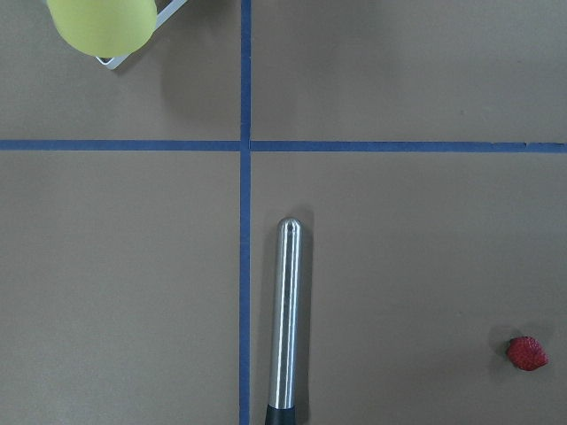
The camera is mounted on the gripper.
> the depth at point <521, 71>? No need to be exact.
39 centimeters.
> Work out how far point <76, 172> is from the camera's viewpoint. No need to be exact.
39 centimeters.
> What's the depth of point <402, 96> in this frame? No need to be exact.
39 centimeters.
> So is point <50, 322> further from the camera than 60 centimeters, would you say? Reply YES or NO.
NO.
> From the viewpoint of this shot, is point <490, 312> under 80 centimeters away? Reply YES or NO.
YES.
